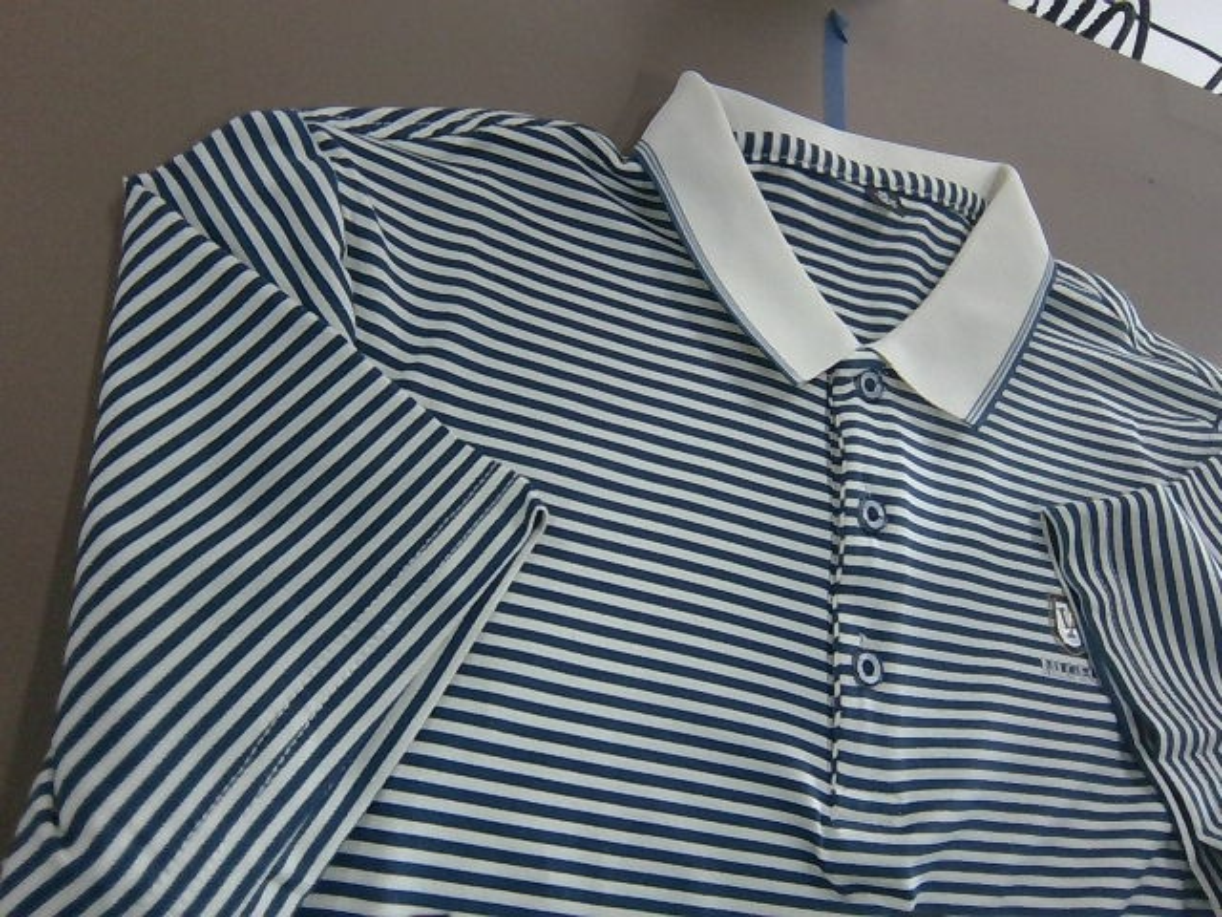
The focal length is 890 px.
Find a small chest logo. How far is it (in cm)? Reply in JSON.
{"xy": [1066, 631], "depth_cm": 32.0}
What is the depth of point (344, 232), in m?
0.253
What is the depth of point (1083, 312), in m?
0.367
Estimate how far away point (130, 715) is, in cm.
19.7
